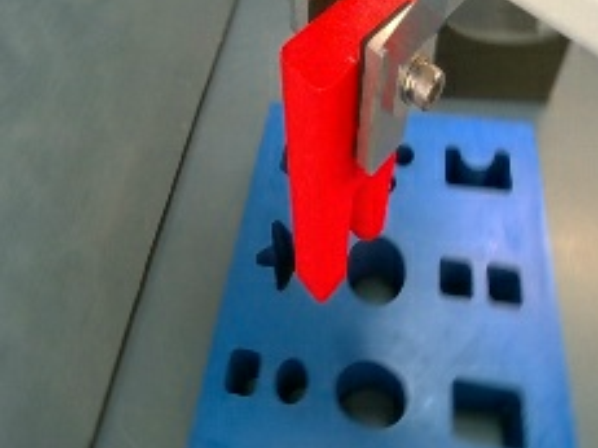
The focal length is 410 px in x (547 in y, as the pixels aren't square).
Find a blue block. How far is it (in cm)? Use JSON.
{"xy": [415, 425], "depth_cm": 24.4}
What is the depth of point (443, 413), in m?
0.246
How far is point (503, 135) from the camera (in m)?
0.335
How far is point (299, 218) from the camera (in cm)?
16.2
